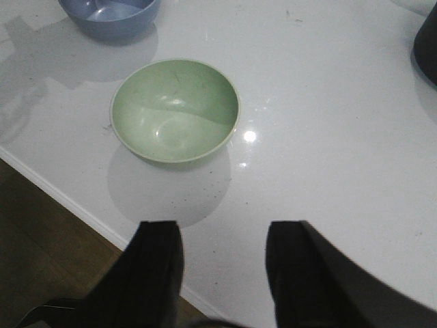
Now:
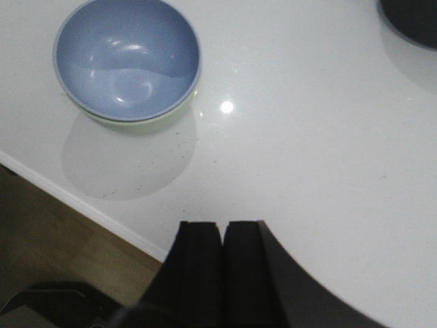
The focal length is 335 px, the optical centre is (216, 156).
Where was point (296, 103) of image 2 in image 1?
[328, 151]
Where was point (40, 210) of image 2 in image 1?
[65, 226]
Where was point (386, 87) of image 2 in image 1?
[419, 141]
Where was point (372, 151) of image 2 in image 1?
[403, 205]
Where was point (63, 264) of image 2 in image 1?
[81, 282]
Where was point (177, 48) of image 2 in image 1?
[217, 94]
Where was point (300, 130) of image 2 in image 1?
[331, 178]
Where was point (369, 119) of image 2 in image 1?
[401, 172]
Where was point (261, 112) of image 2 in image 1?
[293, 157]
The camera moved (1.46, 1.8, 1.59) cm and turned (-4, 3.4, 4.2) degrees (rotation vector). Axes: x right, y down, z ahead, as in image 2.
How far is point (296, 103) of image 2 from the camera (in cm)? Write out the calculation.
Same point in image 1: (328, 151)
Lens distortion: small
Corrected for the turn = (328, 151) rotated by (4, -3.4, -4.2) degrees = (305, 120)
Parallax in y = 120 - 103 = 17 px
Pixels from centre = 120 - 156 = -36 px
Depth = (focal length · move down - pixels from centre · move ahead) / parallax = (335 · 1.8 - (-36) · 1.59) / 17 = (603 - (-57.24)) / 17 = 660.24 / 17 = 38.8 cm
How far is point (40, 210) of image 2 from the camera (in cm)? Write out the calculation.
Same point in image 1: (65, 226)
Lens distortion: small
Corrected for the turn = (65, 226) rotated by (4, -3.4, -4.2) degrees = (47, 215)
Parallax in x = 47 - 40 = 7 px, too small to triangulate
Depth ≈ 111.5 cm
